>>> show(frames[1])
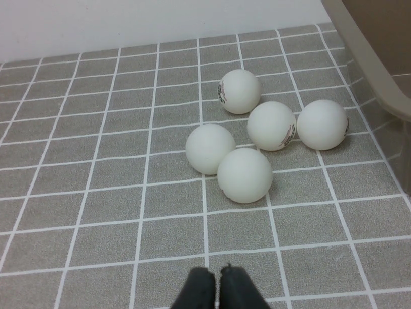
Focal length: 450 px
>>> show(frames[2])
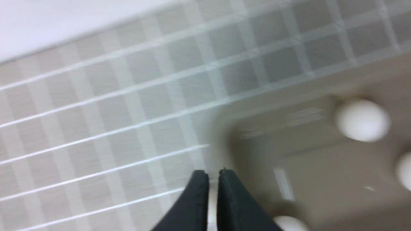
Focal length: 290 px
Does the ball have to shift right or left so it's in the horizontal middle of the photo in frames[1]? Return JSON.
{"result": "left"}
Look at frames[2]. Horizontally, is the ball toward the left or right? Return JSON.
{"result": "right"}
